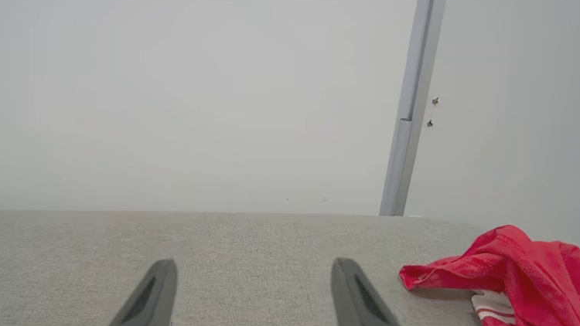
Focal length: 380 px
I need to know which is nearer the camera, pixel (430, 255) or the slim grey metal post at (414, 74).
Pixel (430, 255).
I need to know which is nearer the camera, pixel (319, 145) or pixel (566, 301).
Pixel (566, 301).
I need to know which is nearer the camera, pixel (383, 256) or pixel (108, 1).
Pixel (383, 256).
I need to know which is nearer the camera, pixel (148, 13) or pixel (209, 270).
Pixel (209, 270).
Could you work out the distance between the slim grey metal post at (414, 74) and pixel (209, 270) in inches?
20.1 in.
